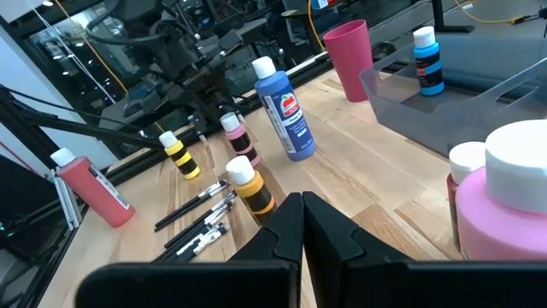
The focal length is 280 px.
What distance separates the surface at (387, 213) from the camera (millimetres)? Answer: Approx. 298 millimeters
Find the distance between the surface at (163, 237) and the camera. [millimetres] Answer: Approx. 429 millimeters
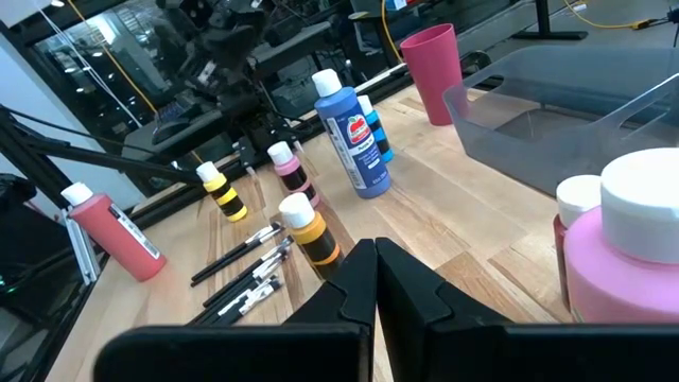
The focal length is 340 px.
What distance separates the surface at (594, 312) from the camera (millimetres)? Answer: Approx. 144 millimeters
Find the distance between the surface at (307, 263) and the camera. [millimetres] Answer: Approx. 393 millimeters
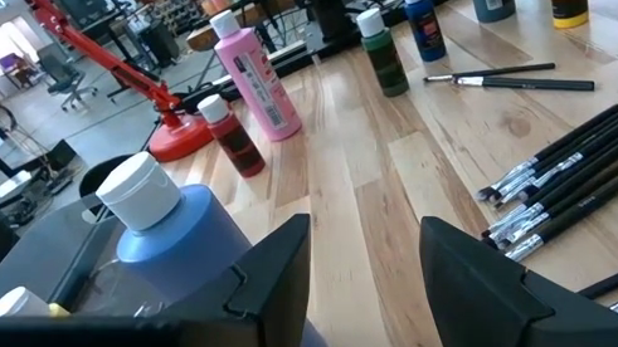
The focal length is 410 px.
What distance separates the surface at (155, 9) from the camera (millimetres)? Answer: Approx. 5102 millimeters
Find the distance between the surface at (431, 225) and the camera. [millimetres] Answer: Approx. 97 millimeters
